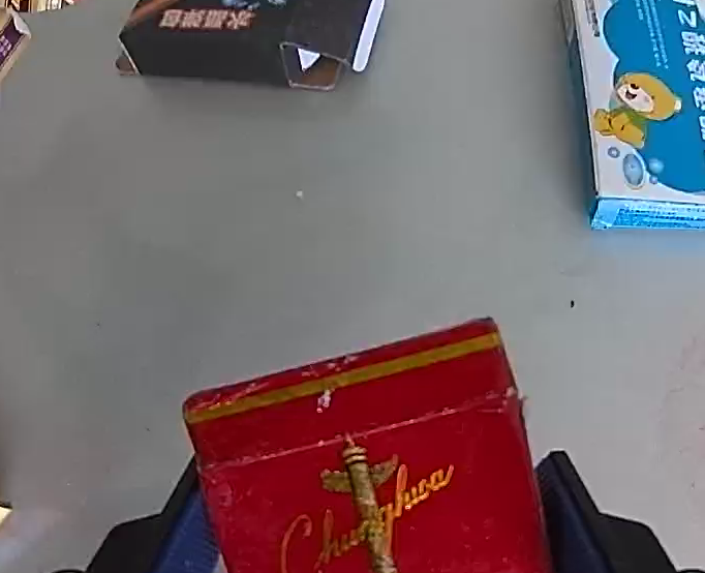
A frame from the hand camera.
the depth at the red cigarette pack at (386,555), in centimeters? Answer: 9.2 centimeters
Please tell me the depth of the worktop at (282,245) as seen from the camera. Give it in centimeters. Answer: 21.2 centimeters
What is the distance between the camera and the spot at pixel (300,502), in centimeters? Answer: 9.6 centimeters
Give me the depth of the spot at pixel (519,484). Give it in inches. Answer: 3.6 inches
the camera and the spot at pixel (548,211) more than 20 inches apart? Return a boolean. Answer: false
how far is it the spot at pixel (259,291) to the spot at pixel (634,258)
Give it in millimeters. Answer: 125 millimeters
